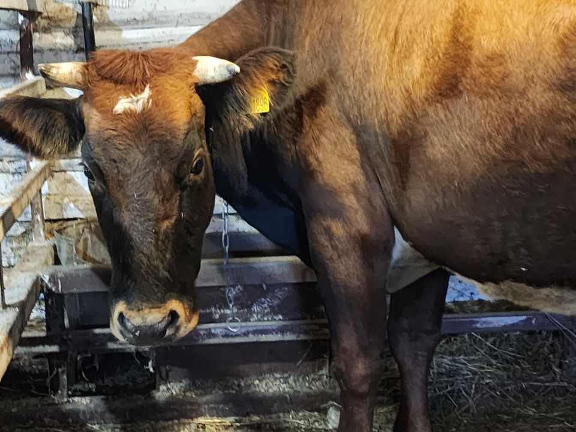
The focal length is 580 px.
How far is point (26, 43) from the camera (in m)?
2.715
